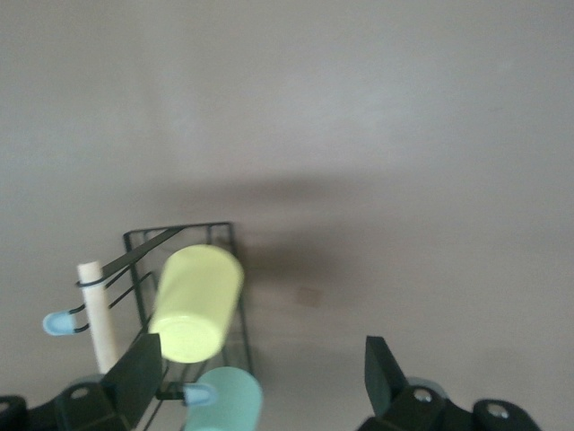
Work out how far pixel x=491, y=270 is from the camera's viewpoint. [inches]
15.7 inches.
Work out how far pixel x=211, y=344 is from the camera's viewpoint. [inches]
10.4 inches.
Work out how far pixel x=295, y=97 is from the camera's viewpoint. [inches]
14.8 inches.
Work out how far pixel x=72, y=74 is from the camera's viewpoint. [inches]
15.2 inches.
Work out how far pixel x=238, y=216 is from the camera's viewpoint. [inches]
16.0 inches.
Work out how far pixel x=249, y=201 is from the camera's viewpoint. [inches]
15.8 inches.
